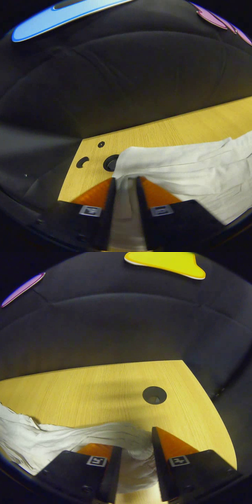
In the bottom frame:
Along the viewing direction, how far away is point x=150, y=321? 219 millimetres
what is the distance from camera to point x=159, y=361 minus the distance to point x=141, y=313 170 millimetres
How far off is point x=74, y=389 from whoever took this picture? 318 millimetres
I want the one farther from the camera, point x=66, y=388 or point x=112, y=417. point x=66, y=388
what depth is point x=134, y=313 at 199 millimetres
